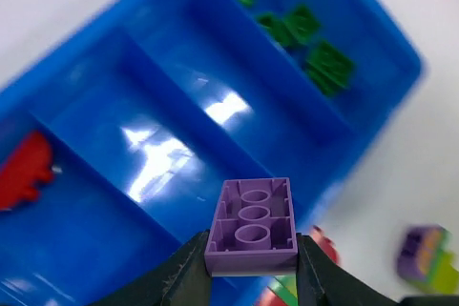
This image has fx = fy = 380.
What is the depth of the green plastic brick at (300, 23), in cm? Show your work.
Actual span ≈ 2.9 cm
Opposite edges: (292, 12), (311, 37)
Apparent span = sqrt((311 - 292)^2 + (37 - 12)^2) = 31 px
Depth = focal length * actual span / apparent span = 380 * 2.9 / 31 = 35.5 cm
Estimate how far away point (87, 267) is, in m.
0.284
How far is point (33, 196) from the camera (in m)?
0.255
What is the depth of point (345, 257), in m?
0.381
